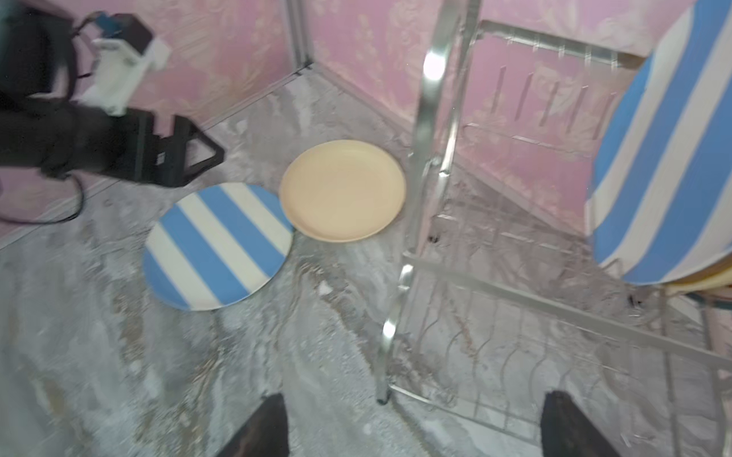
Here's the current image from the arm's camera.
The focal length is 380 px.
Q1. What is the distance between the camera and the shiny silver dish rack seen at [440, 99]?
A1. ~214 millimetres.

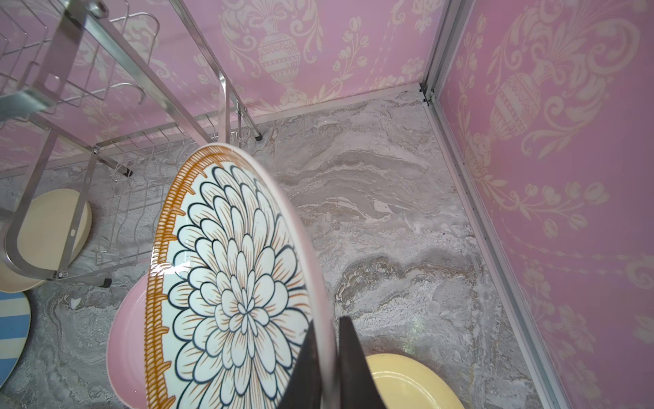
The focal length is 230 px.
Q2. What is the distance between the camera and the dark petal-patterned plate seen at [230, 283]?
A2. ~175 millimetres.

